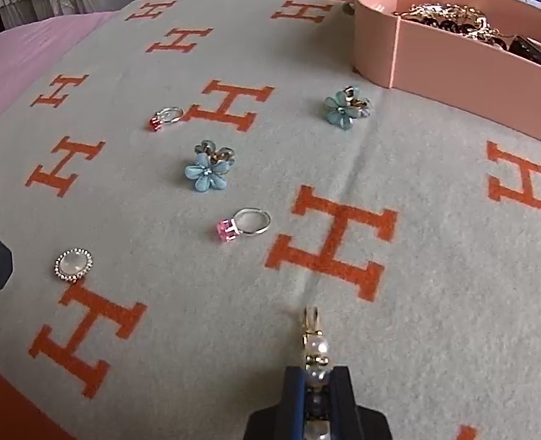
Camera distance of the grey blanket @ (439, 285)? Estimated at 13.7 cm.
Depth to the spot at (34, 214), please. I'd estimate 19.2 cm.
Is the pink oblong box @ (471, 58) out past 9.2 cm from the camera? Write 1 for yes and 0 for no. 1
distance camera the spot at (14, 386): Around 13.2 cm.
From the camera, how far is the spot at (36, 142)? The camera is 23.8 cm from the spot at (36, 142).
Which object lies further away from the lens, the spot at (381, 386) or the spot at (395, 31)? The spot at (395, 31) is the more distant one.
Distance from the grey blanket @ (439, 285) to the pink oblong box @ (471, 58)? 12.8 cm
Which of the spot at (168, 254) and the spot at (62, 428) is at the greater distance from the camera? I think the spot at (168, 254).
